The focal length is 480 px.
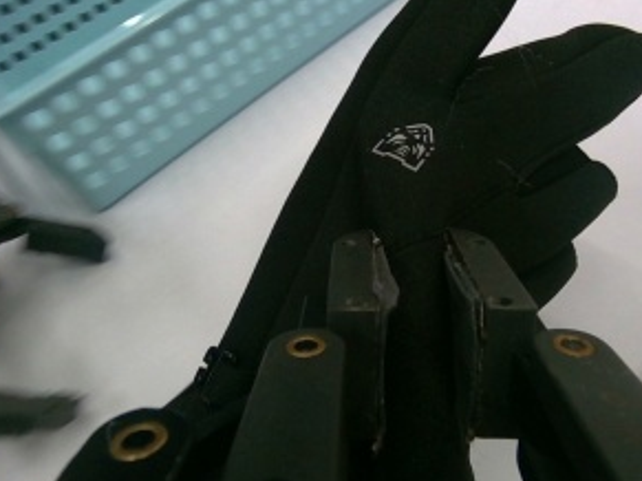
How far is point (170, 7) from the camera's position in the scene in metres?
0.26

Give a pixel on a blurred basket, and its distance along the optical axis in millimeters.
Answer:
(124,69), 263 millimeters

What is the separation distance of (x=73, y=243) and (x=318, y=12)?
0.21 metres

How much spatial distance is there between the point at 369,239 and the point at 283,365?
0.111ft

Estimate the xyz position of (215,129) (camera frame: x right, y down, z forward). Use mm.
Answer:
(-68, -73, 323)

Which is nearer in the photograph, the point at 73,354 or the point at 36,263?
the point at 73,354

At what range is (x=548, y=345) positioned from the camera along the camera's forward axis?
66 mm

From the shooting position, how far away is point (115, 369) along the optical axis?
24.0 centimetres

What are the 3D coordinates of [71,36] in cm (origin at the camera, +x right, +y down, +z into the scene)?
(-20.5, -16.9, 41.7)

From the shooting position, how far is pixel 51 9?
0.40m

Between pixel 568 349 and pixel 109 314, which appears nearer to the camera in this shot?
pixel 568 349

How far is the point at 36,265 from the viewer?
0.29 m

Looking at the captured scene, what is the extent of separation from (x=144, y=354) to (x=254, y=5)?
205 mm

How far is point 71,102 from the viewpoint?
25.6cm

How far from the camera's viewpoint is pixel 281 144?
0.984ft

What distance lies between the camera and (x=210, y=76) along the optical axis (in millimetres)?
297

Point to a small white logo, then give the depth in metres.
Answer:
(404, 146), 0.094 metres

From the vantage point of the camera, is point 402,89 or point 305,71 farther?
point 305,71

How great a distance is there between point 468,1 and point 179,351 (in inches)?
7.88
